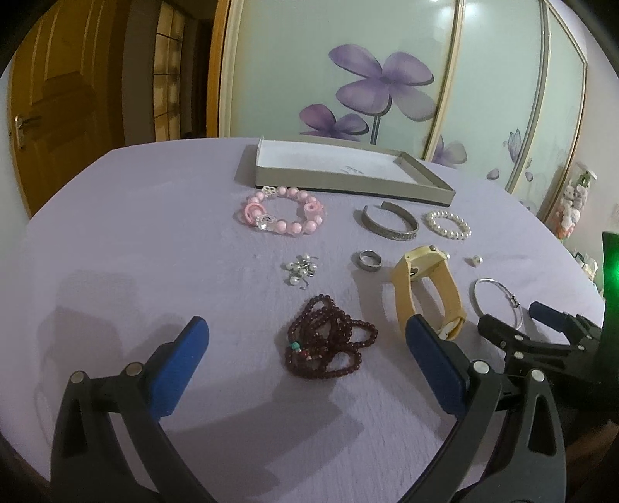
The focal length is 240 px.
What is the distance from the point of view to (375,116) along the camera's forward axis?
0.751 m

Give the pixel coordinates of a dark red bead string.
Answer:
(329, 342)

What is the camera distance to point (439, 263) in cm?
16.9

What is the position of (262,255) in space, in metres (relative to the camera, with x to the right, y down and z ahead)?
(-0.036, 0.002, 0.184)

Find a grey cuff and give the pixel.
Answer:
(391, 222)

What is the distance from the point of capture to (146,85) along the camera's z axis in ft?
4.712

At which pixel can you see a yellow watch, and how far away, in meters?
(425, 286), 0.183 meters

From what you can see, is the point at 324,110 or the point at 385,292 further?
the point at 324,110

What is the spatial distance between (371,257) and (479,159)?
122.8 cm

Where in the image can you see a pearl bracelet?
[448, 224]

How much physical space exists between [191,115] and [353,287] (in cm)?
388.6

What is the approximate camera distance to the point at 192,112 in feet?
9.494

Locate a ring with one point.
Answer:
(369, 261)

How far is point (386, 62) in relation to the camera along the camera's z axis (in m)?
0.605

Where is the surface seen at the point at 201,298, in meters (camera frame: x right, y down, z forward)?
(-0.071, 0.030, 0.144)

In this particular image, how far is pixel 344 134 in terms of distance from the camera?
789 millimetres

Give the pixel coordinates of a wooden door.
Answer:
(58, 96)

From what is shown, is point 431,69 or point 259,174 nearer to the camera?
point 259,174

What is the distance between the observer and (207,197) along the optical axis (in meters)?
0.242

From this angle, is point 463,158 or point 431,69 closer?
point 431,69

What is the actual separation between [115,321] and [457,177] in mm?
679

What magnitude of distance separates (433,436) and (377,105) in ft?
3.007

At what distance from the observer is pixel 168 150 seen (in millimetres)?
366
